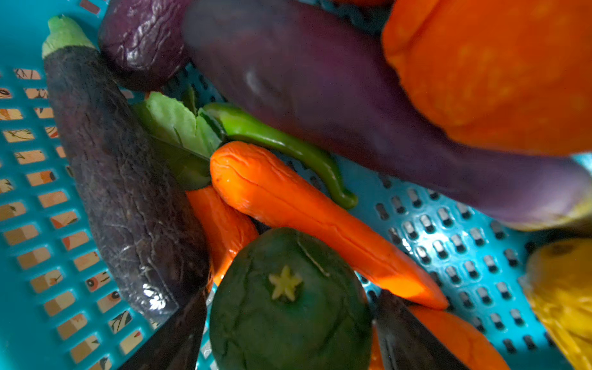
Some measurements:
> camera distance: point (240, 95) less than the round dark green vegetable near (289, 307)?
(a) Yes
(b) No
(b)
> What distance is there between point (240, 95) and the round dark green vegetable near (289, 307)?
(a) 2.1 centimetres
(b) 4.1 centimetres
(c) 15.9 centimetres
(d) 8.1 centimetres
(d)
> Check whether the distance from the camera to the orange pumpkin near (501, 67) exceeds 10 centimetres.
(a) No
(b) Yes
(a)
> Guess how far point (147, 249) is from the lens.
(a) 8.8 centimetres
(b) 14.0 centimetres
(a)
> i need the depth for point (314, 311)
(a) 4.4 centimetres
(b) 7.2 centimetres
(b)
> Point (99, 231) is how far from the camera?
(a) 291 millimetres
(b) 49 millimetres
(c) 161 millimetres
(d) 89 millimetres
(d)
